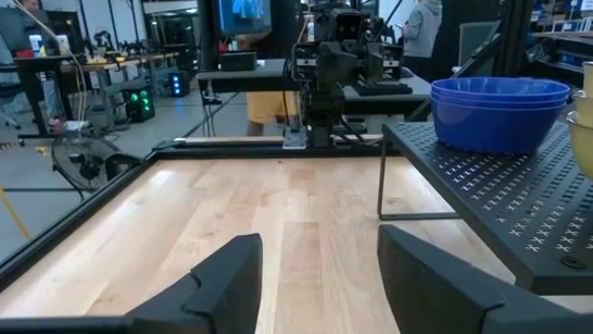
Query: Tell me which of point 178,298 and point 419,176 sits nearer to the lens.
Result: point 178,298
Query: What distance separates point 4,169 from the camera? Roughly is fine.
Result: 3.5 m
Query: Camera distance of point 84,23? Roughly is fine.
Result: 4.5 m
